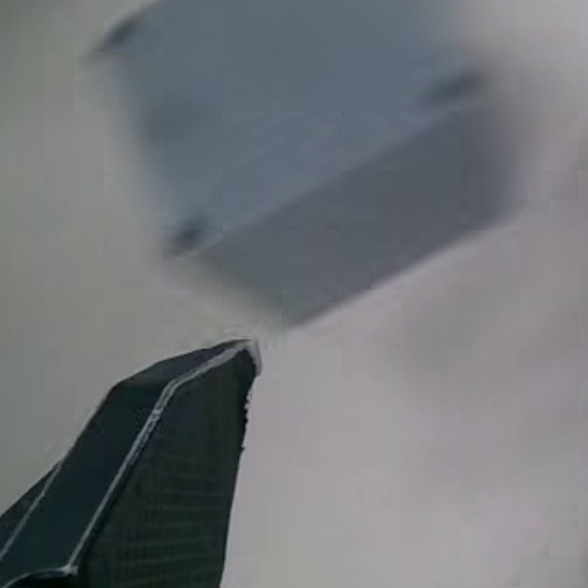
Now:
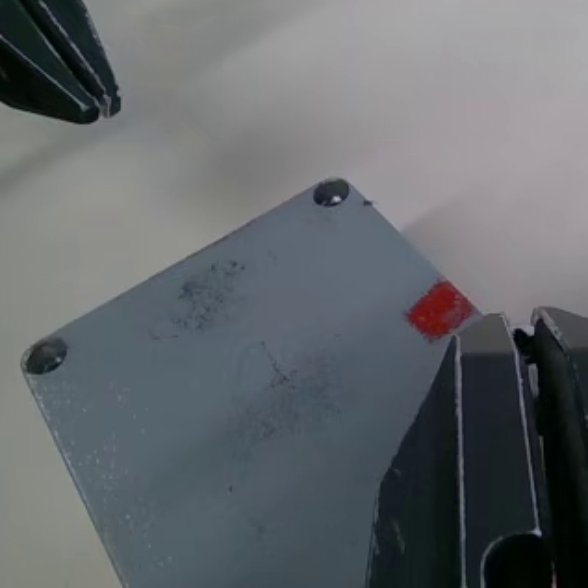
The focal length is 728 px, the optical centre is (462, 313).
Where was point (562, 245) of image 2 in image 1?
out of view
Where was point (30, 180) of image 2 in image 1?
out of view
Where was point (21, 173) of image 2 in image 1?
out of view
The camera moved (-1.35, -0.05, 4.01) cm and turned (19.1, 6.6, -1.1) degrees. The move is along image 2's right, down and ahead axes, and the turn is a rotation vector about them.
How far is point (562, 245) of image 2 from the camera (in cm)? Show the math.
In image 1: out of view, so can't triangulate
Estimated depth ≈ 20.4 cm
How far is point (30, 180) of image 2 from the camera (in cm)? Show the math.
In image 1: out of view, so can't triangulate
Estimated depth ≈ 23.7 cm
